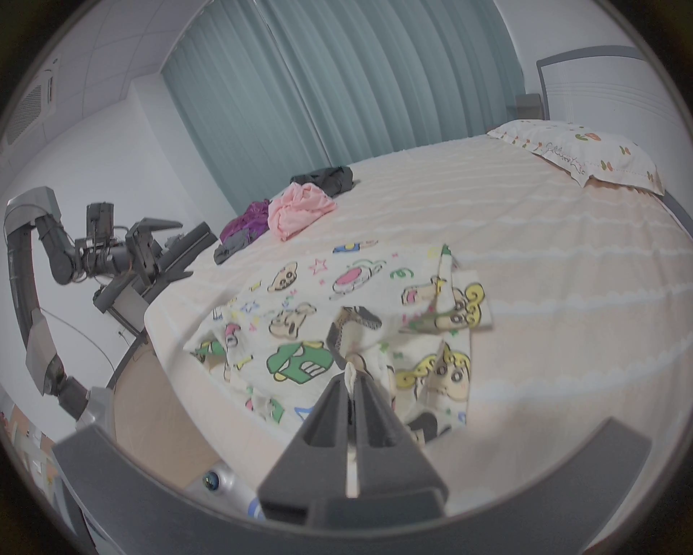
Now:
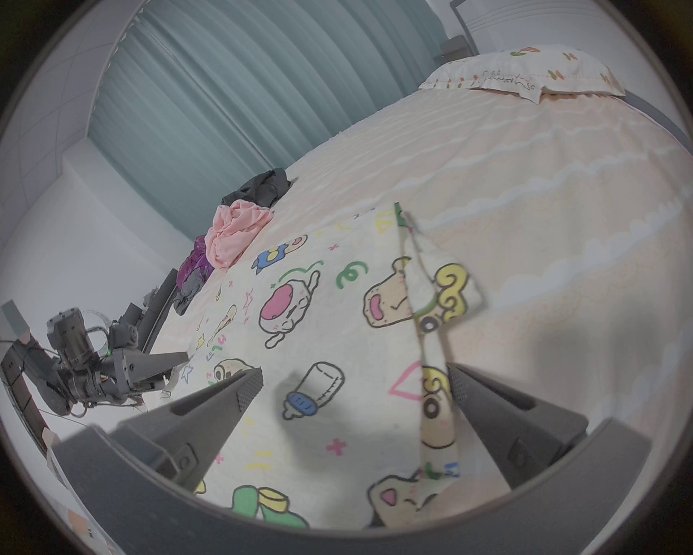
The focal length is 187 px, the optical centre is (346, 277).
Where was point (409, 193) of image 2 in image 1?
[466, 231]
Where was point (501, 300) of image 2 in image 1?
[511, 309]
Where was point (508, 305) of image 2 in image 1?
[515, 313]
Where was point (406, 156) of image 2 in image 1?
[468, 200]
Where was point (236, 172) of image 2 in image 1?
[295, 154]
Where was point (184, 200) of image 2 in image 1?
[237, 163]
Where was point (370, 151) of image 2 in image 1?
[437, 183]
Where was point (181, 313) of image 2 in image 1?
[219, 263]
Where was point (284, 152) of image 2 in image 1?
[345, 150]
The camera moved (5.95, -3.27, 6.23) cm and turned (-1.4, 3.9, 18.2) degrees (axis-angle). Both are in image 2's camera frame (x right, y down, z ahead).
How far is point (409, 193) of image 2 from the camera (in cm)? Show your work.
Match in image 1: (466, 231)
Lens distortion: too large to triangulate
Estimated depth ≈ 17.7 cm
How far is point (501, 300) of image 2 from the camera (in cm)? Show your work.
Match in image 1: (511, 309)
Lens distortion: too large to triangulate
Estimated depth ≈ 8.0 cm
